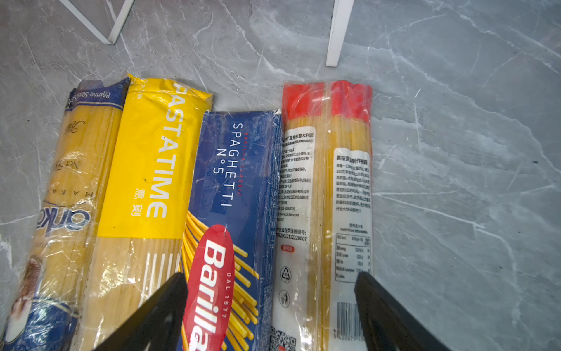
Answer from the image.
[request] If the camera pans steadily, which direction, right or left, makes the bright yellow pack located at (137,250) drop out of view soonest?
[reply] Right.
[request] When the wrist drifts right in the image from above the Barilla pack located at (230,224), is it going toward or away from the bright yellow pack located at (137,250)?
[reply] Away from.
